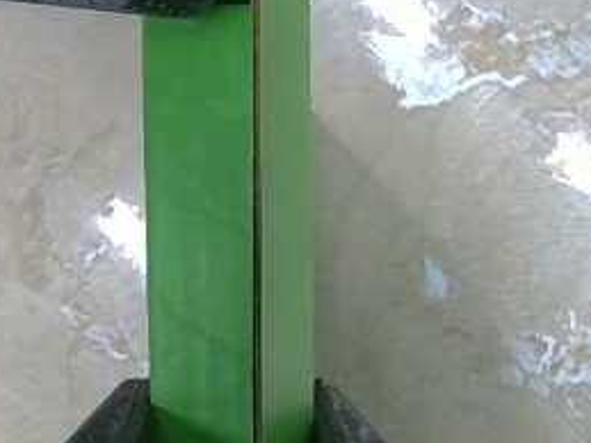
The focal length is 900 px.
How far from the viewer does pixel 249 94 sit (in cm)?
12.1

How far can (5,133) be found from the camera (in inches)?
8.91

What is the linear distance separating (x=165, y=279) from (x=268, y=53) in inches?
1.34

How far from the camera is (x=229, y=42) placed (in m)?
0.12

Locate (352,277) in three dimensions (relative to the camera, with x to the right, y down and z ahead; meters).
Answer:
(0.013, 0.013, 0.205)

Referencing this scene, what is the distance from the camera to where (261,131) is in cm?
12.1

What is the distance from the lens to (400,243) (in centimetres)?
20.3

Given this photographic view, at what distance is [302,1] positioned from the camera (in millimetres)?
138

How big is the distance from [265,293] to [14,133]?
12.9 cm

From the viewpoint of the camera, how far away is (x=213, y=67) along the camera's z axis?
12.2 centimetres

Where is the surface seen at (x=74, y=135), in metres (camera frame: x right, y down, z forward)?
(-0.055, -0.021, 0.222)

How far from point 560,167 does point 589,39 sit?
28mm

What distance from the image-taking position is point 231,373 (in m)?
0.12

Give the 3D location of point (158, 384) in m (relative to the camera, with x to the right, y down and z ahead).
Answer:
(-0.019, 0.023, 0.124)

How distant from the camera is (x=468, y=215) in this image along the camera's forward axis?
0.20m

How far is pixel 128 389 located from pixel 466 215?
9.5 cm

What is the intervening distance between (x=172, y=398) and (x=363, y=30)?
114 mm

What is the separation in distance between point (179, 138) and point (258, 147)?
1.2cm
